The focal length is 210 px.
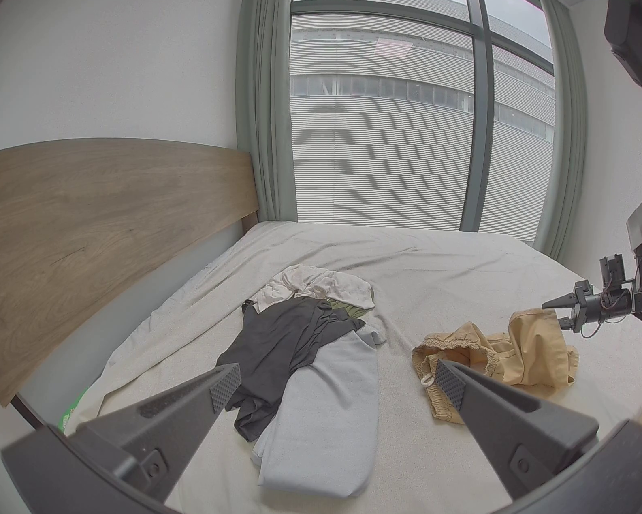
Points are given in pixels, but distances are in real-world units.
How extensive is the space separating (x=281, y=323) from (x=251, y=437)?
0.790 feet

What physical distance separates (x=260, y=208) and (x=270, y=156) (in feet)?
1.159

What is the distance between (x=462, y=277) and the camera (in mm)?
702

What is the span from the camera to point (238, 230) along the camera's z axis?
1268mm

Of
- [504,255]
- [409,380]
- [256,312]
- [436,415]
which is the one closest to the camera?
[436,415]

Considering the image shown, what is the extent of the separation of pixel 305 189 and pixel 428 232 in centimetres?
89.4

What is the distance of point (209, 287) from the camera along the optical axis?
63.9 cm

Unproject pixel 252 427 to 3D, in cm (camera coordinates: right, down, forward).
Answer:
(-10.3, 24.6, 24.5)

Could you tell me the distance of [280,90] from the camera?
3.488 feet

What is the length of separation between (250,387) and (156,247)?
52.8 centimetres

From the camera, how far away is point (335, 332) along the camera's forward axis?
1.454 feet

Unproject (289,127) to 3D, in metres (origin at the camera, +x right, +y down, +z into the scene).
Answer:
(-0.207, -0.808, 1.184)

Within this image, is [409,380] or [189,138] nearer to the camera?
[409,380]

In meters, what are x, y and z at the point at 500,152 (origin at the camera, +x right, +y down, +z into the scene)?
(1.329, -0.799, 1.154)

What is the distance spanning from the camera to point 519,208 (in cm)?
127.3

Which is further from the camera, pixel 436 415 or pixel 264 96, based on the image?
pixel 264 96

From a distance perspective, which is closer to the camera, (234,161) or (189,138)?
(189,138)

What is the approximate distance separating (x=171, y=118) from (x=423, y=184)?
1.539 metres

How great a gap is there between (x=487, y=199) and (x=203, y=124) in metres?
1.901

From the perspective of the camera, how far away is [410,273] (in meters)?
0.741

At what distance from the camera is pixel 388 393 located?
1.071ft

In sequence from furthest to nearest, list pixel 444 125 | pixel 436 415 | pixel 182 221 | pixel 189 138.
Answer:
1. pixel 444 125
2. pixel 189 138
3. pixel 182 221
4. pixel 436 415

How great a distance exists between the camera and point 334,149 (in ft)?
4.451
